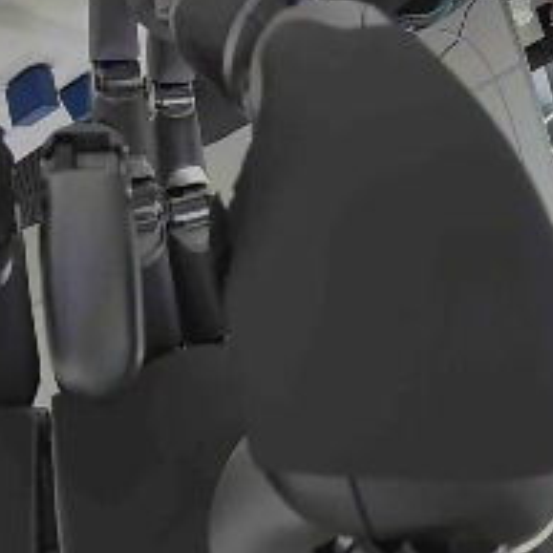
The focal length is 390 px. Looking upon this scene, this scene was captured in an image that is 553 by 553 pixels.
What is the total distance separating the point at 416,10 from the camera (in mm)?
509

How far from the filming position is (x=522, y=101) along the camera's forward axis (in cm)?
113.1

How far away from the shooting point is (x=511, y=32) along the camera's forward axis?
1079 millimetres

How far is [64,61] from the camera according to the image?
0.15 metres

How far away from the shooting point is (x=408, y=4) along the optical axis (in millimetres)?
503

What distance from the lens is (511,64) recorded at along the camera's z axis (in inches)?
43.59
